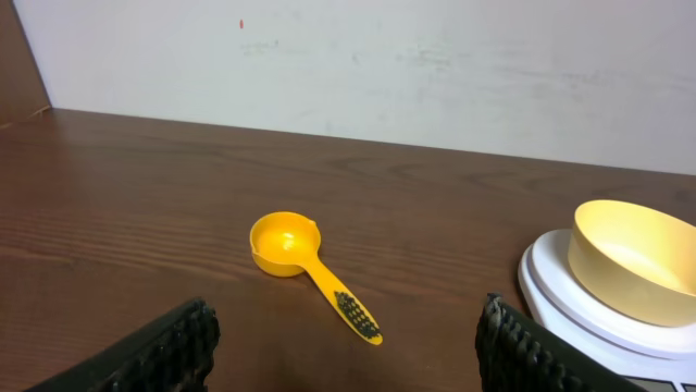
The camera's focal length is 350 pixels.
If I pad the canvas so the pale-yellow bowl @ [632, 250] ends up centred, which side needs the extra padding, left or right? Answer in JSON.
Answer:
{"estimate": "right"}
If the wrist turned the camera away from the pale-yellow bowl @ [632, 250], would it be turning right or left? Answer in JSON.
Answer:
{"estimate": "left"}
